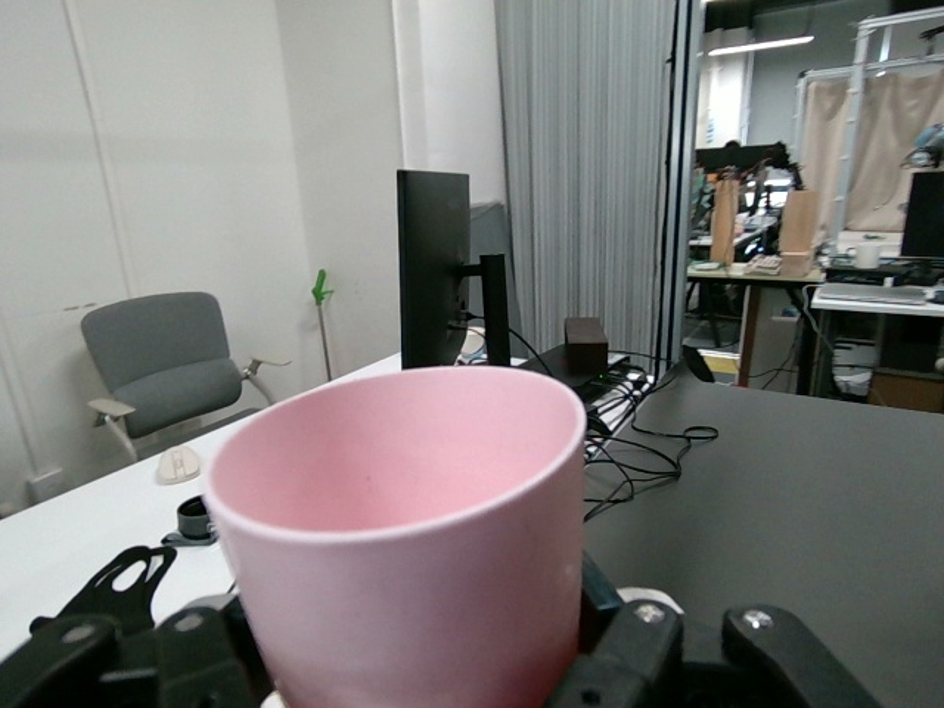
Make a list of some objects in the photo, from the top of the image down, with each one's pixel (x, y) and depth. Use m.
1. gray curtain: [586, 86], 2.288 m
2. black computer monitor: [434, 219], 0.813 m
3. white mug: [866, 254], 2.300 m
4. silver laptop: [912, 295], 2.027 m
5. dark brown box: [586, 341], 1.178 m
6. gray office chair: [164, 362], 1.906 m
7. white computer mouse: [179, 463], 0.969 m
8. black tape roll: [195, 525], 0.764 m

